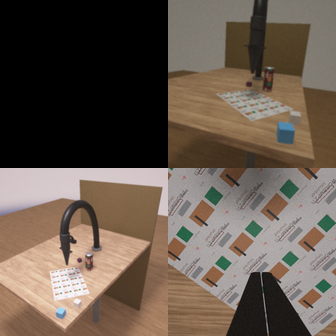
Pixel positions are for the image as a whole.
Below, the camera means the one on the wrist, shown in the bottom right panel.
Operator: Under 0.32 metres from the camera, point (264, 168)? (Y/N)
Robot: Y
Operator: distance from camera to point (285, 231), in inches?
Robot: It's roughly 10.0 inches from the lens.
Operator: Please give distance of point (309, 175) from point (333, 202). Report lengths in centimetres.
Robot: About 3.9 centimetres apart.
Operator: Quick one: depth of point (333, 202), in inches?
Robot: 9.5 inches.
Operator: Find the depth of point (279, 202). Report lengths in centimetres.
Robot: It's about 24.1 centimetres away.
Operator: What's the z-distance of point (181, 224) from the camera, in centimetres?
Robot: About 25.2 centimetres from the camera.
